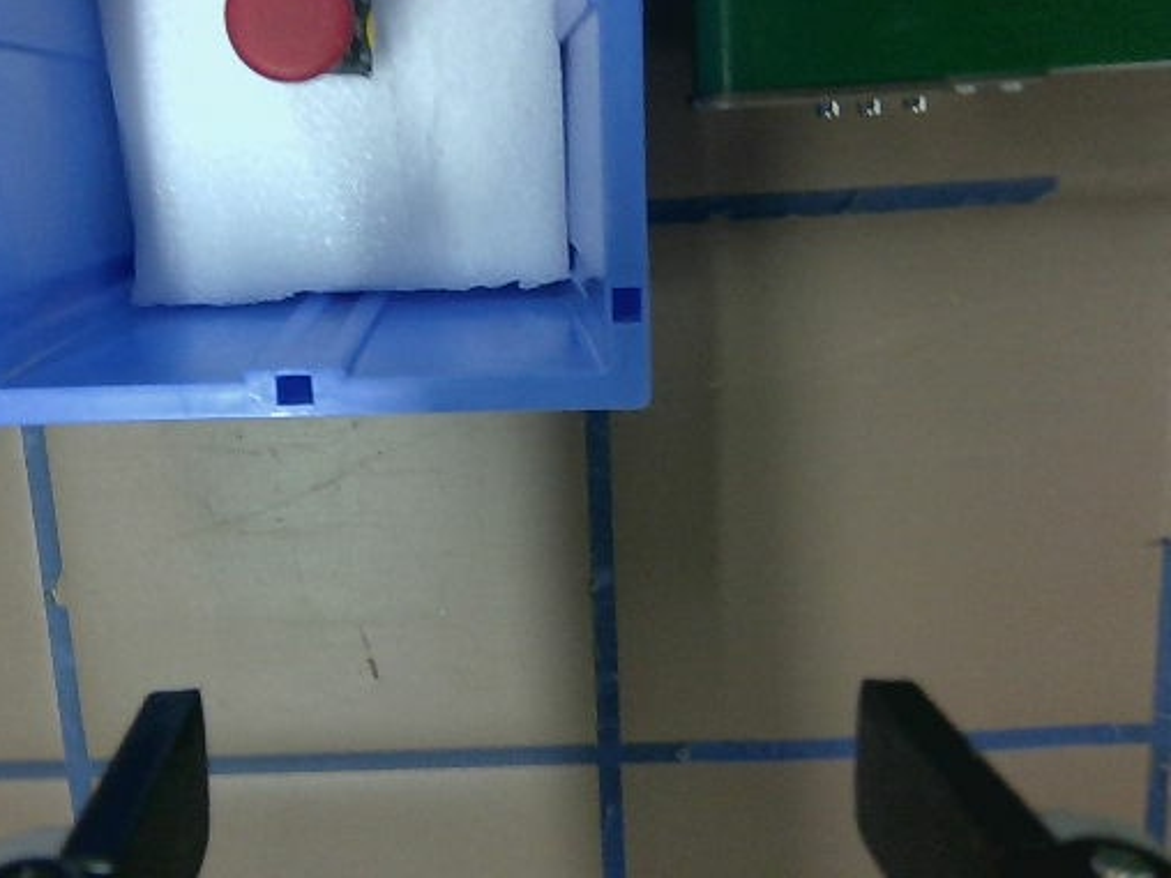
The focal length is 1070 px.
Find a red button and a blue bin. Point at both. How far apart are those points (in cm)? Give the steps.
Red button: at (286, 12), depth ~ 31.3 cm
Blue bin: at (47, 337), depth ~ 34.7 cm
Offset in the image plane ~ 12.6 cm
Depth offset = 34.7 - 31.3 = 3.4 cm
Distance = sqrt(offset in the image plane**2 + depth offset**2) = sqrt(12.6**2 + 3.4**2) = 13.1 cm
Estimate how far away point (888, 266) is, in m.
0.430
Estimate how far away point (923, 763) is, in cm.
12.3
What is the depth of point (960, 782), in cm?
11.7
